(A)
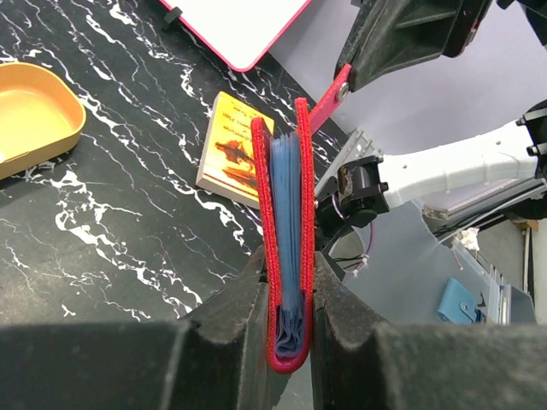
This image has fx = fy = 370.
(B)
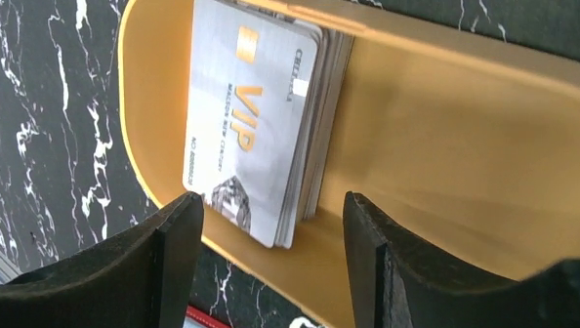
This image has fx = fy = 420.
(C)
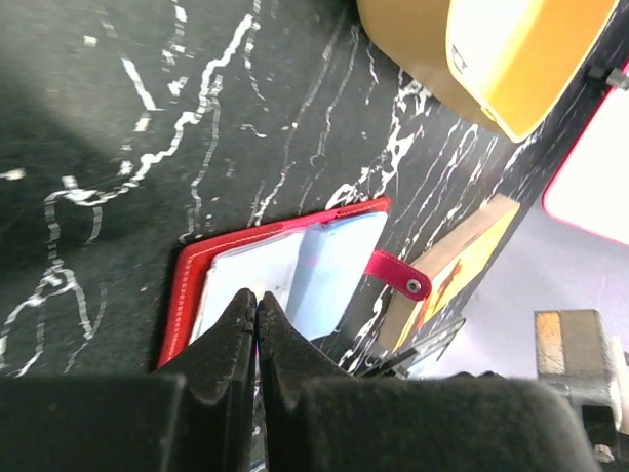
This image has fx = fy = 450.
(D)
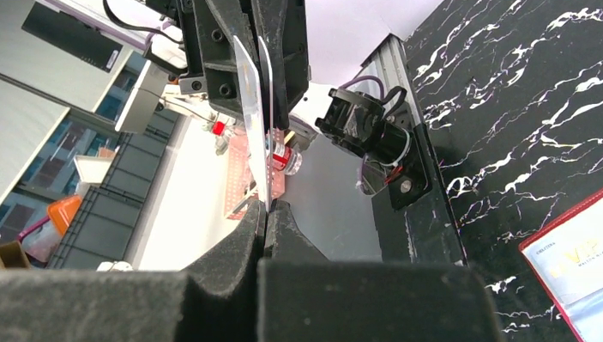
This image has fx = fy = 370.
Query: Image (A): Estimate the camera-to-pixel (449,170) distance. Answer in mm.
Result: 481
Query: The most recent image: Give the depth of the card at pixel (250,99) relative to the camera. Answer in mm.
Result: 159
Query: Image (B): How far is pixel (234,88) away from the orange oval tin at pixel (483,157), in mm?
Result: 88
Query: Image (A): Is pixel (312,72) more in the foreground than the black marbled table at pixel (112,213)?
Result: No
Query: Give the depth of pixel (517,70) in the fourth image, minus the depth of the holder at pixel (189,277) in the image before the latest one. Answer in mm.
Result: 293
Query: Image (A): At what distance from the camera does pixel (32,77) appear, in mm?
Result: 437
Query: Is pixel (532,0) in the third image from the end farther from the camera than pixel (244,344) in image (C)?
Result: Yes
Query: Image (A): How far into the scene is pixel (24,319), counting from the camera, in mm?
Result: 360
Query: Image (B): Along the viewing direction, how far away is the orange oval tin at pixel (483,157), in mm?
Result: 136
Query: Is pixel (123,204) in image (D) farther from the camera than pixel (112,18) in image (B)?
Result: Yes
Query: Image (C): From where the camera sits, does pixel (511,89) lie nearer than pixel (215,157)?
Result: No
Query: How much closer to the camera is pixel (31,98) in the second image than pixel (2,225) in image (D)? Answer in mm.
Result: 1999
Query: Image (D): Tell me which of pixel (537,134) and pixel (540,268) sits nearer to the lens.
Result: pixel (540,268)
